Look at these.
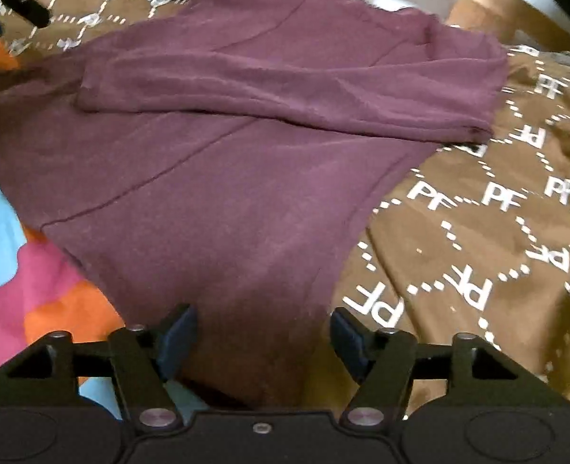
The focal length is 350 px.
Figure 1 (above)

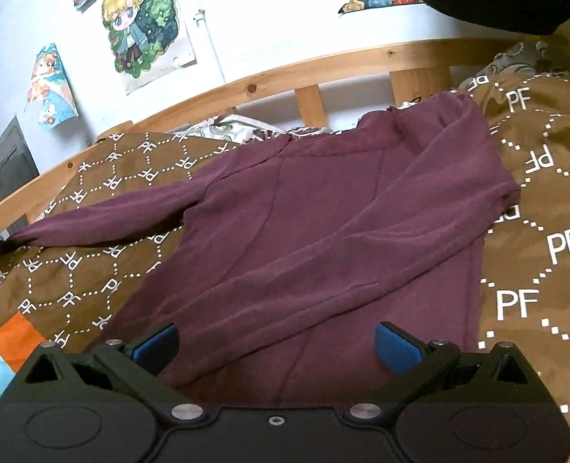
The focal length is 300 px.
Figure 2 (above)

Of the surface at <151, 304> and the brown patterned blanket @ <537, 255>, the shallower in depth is the brown patterned blanket @ <537, 255>.
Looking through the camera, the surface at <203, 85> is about 66.9cm away.
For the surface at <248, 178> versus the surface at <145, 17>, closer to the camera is the surface at <248, 178>.
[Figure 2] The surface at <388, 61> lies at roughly 47.8cm from the camera.
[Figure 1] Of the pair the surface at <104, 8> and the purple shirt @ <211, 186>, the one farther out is the surface at <104, 8>.
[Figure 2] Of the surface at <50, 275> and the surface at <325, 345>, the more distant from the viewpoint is the surface at <50, 275>.
